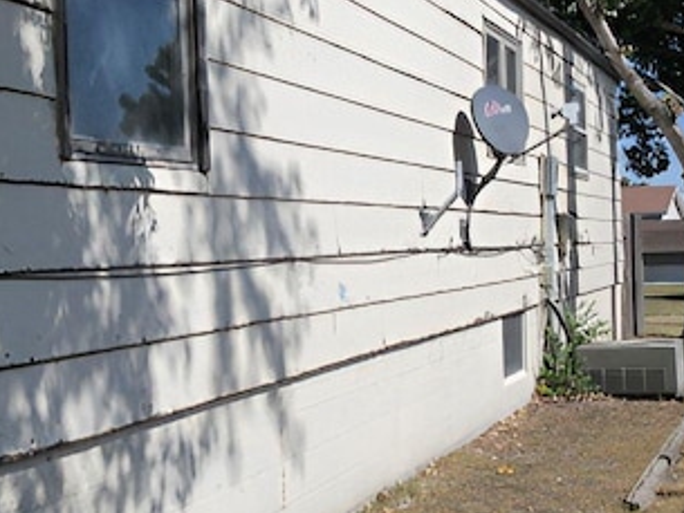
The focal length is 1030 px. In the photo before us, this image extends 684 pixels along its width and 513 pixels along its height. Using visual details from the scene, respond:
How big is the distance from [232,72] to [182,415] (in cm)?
160

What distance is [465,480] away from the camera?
23.2ft

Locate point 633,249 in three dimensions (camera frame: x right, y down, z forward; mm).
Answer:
(4649, -111, 16519)

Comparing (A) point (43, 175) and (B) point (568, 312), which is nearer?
(A) point (43, 175)

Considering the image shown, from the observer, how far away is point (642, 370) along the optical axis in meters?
10.5

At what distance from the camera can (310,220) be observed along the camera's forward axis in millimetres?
5519

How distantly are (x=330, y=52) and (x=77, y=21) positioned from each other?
2.36m

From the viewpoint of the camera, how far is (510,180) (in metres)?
9.79

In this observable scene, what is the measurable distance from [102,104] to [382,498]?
341 centimetres

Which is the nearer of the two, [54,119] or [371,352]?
[54,119]

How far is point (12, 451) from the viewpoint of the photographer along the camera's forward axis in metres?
3.30

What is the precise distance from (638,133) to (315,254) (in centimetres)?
3433

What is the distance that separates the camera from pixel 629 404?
10239 millimetres

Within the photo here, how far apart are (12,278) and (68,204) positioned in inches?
15.7

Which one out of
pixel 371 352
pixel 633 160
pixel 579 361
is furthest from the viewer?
pixel 633 160

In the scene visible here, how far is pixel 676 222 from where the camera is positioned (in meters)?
40.3

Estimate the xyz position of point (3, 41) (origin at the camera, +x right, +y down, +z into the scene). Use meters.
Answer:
(-1.11, -0.71, 3.34)

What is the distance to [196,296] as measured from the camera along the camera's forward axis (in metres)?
4.40

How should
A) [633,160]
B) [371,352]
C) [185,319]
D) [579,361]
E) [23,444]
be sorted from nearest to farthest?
[23,444] < [185,319] < [371,352] < [579,361] < [633,160]

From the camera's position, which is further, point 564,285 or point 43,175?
point 564,285

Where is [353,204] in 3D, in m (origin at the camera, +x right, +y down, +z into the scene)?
(0.07, -0.31, 6.13)

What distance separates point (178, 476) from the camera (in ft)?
14.0

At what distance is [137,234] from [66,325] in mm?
551
